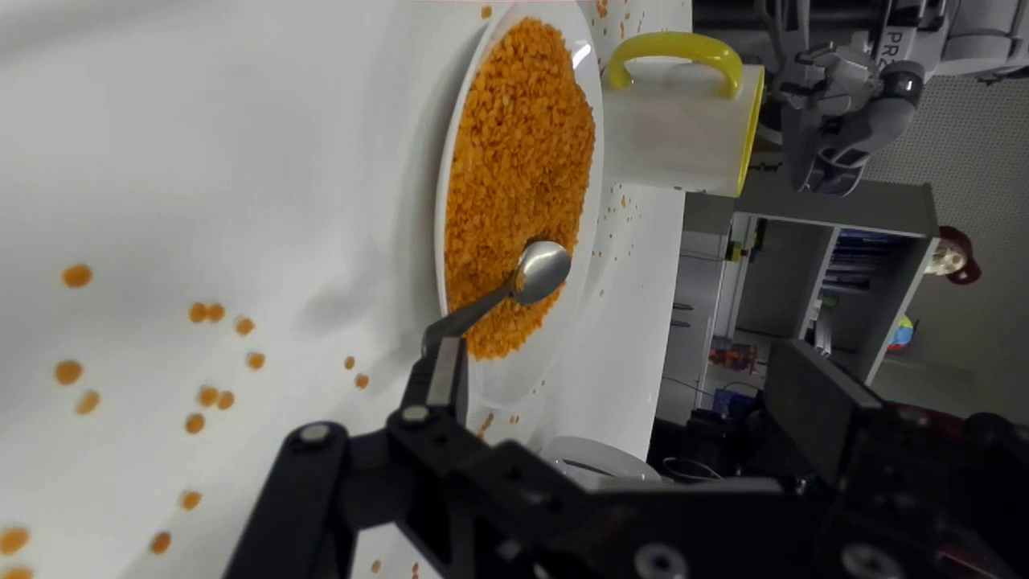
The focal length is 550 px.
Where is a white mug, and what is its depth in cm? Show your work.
Position in the image: (680, 105)
Endpoints: (669, 186), (690, 33)
Size in pixels = √((690 − 669)² + (186 − 33)²) = 154 px
Real size ≈ 9.3 cm
Distance = focal length × real size / size in pixels = 550 × 9.3 / 154 = 33.2 cm
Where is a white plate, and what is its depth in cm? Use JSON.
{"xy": [502, 379], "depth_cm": 26.4}
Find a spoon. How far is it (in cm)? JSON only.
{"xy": [544, 262], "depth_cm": 27.4}
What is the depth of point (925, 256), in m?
2.095
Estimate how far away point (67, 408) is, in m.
0.102
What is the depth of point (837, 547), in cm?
7.3
